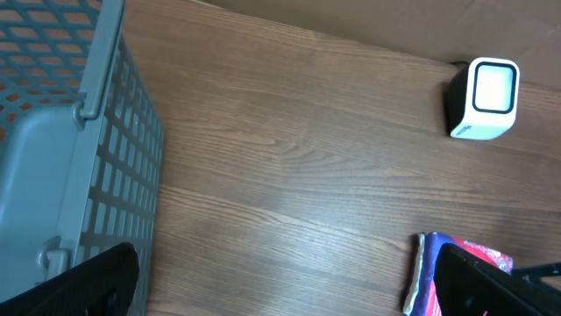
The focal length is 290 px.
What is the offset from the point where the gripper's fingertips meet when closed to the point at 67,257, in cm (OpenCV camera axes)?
(-13.4, 2.8, 8.1)

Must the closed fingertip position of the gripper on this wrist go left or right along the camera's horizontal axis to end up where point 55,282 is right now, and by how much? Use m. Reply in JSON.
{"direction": "left", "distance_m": 0.053}

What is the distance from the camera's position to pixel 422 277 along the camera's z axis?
1.445ft

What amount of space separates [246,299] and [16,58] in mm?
476

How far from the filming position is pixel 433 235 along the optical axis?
448 mm

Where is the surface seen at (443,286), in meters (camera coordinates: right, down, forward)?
(0.048, 0.038, 0.083)

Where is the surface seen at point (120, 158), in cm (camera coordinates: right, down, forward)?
(-16.4, -0.1, 28.8)

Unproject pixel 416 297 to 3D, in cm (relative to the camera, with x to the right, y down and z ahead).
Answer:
(20.7, 21.1, 43.2)

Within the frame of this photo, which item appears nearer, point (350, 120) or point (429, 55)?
point (350, 120)

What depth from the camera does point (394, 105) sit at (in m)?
0.54

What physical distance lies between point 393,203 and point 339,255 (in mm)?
129

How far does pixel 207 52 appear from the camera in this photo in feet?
1.82

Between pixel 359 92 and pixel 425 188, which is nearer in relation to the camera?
pixel 425 188

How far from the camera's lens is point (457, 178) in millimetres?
502

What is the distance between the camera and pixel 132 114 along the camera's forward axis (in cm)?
32.0

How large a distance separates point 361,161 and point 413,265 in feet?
0.61

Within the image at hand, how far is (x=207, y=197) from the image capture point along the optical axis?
0.47 metres

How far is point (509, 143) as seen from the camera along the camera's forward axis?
1.740 ft

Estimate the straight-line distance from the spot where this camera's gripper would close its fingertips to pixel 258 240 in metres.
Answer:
0.37

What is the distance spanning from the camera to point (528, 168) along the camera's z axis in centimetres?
51.7

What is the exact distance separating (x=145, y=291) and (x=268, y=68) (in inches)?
16.95

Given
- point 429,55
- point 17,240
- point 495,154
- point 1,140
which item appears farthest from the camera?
point 429,55

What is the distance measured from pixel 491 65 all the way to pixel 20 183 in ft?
2.60

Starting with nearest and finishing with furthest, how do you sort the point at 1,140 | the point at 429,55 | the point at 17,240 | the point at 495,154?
1. the point at 17,240
2. the point at 1,140
3. the point at 495,154
4. the point at 429,55

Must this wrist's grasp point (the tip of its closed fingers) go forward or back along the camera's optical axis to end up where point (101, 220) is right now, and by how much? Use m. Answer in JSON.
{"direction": "forward", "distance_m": 0.155}

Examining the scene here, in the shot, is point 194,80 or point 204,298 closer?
point 204,298

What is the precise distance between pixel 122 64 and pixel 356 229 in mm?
396
